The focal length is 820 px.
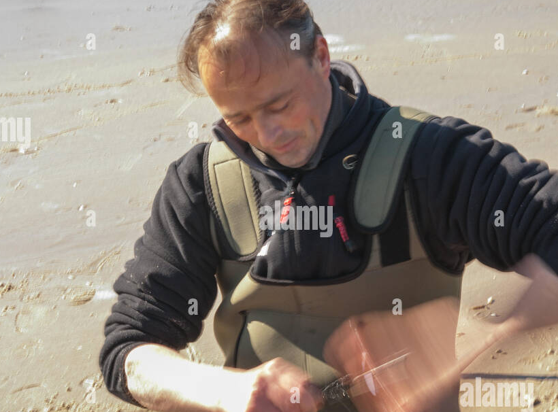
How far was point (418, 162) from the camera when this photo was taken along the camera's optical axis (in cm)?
183

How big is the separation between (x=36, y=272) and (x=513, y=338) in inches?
124

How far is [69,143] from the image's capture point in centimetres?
557

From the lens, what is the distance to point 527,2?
22.7 ft

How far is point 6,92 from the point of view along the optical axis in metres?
6.41

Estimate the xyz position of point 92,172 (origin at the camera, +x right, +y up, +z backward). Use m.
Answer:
(-1.16, 0.21, -5.18)

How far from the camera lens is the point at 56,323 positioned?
3887 millimetres

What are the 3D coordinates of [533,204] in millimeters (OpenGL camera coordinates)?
(538, 2, -1724)

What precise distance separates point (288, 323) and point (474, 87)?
413cm

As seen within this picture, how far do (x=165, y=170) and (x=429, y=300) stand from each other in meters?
3.35

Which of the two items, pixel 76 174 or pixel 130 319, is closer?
pixel 130 319

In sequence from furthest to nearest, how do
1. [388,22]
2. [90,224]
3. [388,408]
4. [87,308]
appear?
[388,22] > [90,224] > [87,308] > [388,408]

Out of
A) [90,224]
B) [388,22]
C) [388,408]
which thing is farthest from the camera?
[388,22]

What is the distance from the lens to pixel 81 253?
443 centimetres

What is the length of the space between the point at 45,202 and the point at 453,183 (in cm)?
360

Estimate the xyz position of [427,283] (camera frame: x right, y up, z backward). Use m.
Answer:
(0.34, -0.18, -1.90)

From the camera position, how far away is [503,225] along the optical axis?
5.74 ft

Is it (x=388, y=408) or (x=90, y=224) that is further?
(x=90, y=224)

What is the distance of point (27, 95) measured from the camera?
632 cm

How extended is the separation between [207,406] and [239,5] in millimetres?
885

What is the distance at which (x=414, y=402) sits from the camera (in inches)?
68.9

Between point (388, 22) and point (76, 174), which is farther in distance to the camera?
point (388, 22)

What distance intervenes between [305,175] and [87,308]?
7.74 ft
